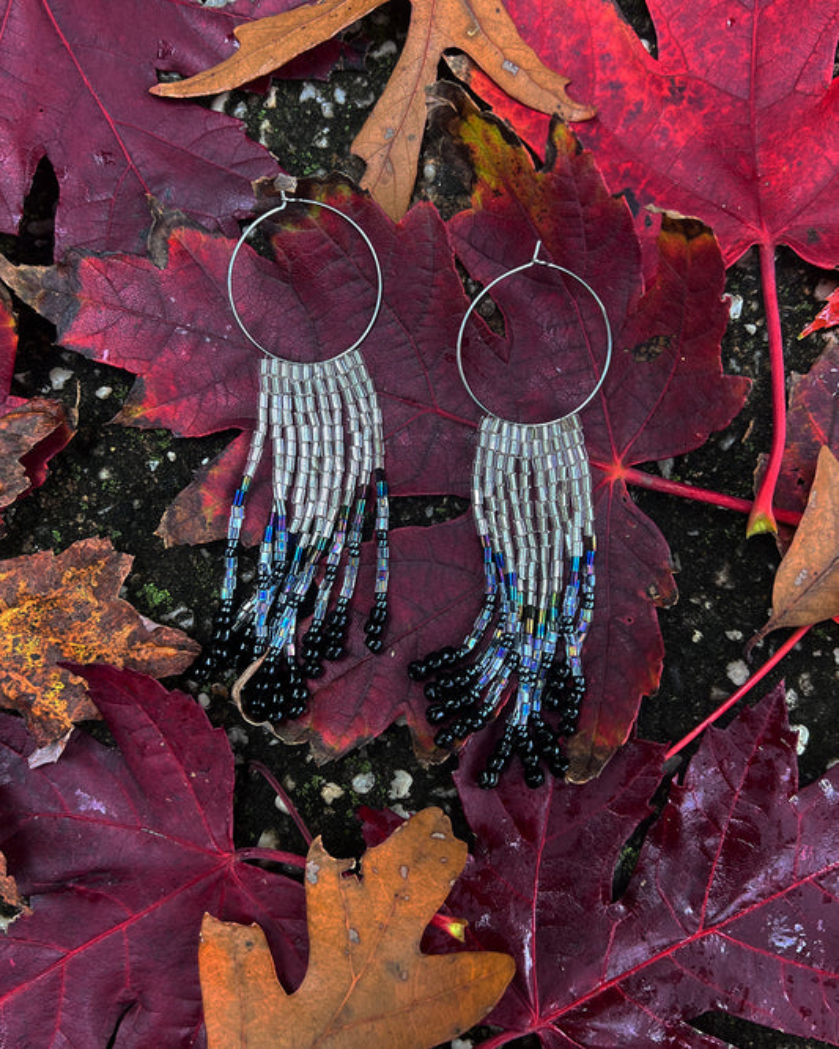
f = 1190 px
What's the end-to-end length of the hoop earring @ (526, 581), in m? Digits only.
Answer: 0.097
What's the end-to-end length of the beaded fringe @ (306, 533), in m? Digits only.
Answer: 0.067
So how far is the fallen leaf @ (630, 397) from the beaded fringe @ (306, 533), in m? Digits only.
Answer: 0.063
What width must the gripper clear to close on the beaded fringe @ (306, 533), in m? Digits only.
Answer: 0.029
